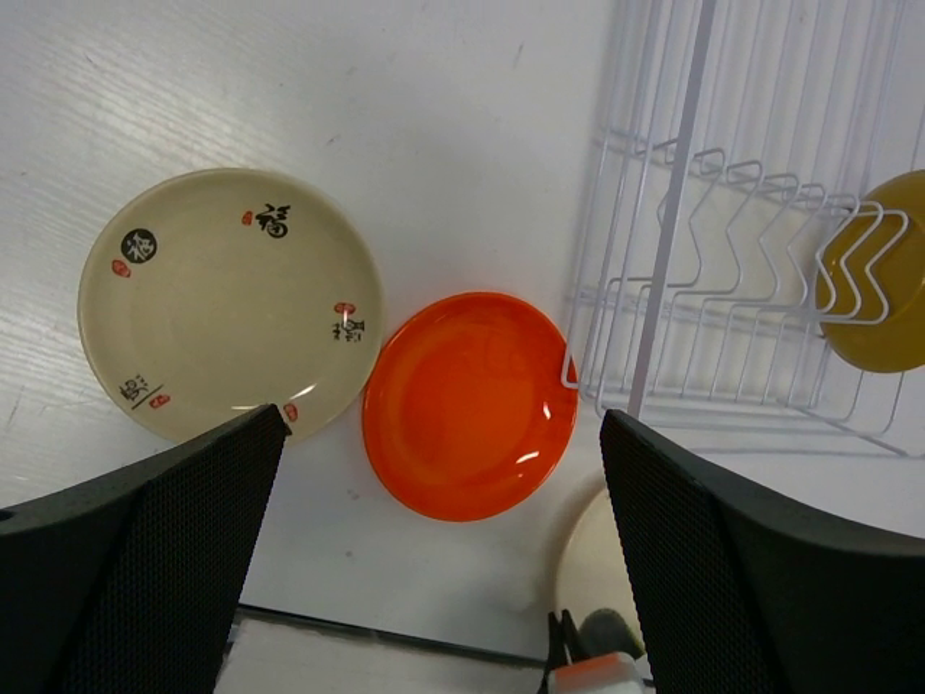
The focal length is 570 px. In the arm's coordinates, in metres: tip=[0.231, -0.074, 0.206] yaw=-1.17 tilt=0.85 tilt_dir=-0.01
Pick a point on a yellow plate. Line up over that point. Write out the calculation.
Yellow plate: at (889, 297)
Spot straight below the gripper: (314, 341)
Offset right in the image ~ 0.392 m
Offset up in the image ~ 0.028 m
Image right, in the arm's axes = (cos(yaw), sin(yaw)) = (cos(-1.17), sin(-1.17)) = (0.390, -0.921)
Image up, in the arm's axes = (-sin(yaw), cos(yaw)) = (0.921, 0.390)
Move = offset right * image right + offset up * image up = 0.392 * (0.390, -0.921) + 0.028 * (0.921, 0.390) = (0.179, -0.350) m
Target = tip + move = (0.231, -0.074) + (0.179, -0.350) = (0.410, -0.424) m
Distance to move = sqrt(0.179**2 + (-0.350)**2) = 0.393 m
Lined up before moving (within 0.02 m)? 0.393 >= 0.02, so no
